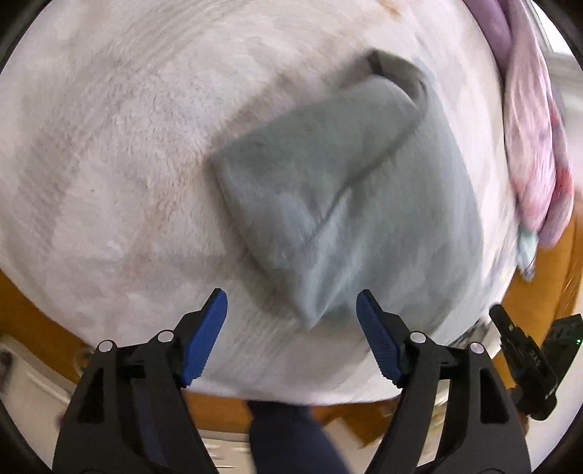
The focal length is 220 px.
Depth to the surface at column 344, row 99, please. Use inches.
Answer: Approximately 4.6 inches
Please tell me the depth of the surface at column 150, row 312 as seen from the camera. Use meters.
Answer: Approximately 0.126 meters
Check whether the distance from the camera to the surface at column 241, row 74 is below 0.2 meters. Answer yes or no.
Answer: Yes
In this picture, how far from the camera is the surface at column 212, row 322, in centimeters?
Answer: Approximately 9.3 centimeters
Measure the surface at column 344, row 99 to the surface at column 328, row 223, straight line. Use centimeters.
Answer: Approximately 7.9 centimeters
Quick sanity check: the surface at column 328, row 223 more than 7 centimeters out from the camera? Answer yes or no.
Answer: Yes
